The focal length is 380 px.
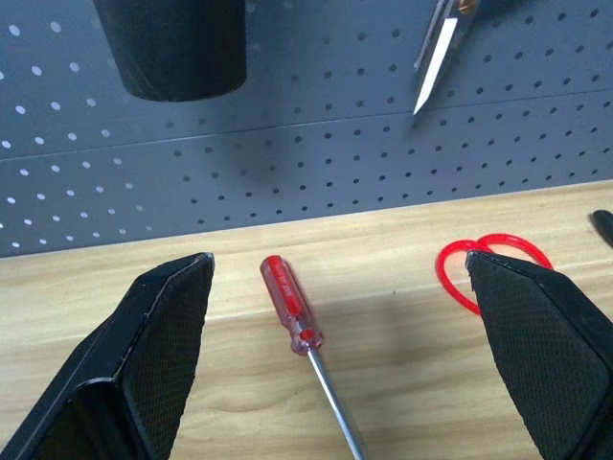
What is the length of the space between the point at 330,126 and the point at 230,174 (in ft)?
0.309

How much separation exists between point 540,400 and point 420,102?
0.749 feet

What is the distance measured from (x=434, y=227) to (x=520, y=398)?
10.95 inches

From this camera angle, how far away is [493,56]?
0.274 metres

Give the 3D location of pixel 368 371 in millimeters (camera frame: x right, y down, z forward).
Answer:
(43, 91, 251)

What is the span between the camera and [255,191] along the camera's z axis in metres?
0.338

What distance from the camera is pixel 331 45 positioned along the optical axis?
0.843 ft

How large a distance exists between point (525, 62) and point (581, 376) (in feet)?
0.964

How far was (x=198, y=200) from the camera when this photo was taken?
1.108 ft

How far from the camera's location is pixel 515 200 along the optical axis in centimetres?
36.3

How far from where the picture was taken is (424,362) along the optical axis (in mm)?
254

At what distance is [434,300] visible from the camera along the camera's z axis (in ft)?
0.944

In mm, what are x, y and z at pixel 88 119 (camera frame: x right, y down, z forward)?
(-157, -85, 272)

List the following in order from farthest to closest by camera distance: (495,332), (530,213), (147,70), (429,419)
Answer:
1. (530,213)
2. (429,419)
3. (147,70)
4. (495,332)

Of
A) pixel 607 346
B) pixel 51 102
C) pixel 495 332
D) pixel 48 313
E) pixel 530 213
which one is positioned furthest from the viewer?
pixel 530 213

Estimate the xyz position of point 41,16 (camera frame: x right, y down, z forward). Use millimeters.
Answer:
(-155, -129, 219)

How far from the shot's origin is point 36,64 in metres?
0.239

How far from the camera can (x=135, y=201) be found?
331 millimetres

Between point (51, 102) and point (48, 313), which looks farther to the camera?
point (48, 313)

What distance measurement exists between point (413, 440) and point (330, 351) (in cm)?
7.4

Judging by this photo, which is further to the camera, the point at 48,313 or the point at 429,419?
the point at 48,313

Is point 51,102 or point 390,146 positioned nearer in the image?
point 51,102

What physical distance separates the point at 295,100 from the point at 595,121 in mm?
267
